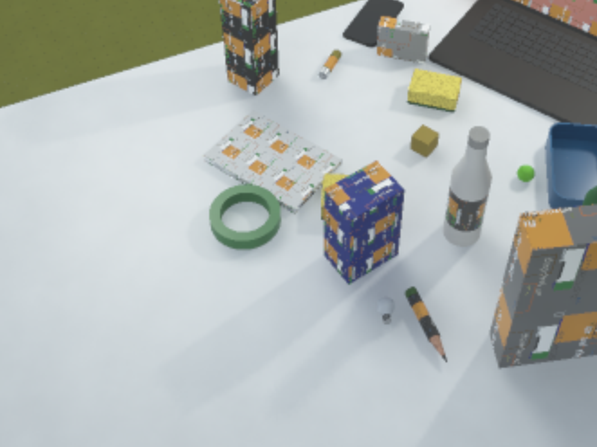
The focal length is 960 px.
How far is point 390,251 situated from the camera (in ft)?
4.770

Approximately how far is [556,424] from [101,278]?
2.249 ft

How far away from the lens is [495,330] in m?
1.355

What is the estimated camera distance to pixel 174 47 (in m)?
2.873

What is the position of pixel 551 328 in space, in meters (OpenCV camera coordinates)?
(0.341, 0.144, 1.285)

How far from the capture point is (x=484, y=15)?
1.786 metres

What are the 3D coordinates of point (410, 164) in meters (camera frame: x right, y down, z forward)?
(0.185, -0.097, 1.584)

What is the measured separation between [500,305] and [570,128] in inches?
16.94

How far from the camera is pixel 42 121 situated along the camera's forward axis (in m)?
1.657

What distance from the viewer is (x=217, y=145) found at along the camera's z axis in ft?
5.253

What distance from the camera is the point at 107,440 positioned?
51.95 inches

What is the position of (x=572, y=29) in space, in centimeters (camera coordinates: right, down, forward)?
(51.9, -36.7, 175.6)

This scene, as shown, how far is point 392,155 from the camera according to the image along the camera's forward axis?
5.238ft

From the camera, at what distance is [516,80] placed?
1.681m
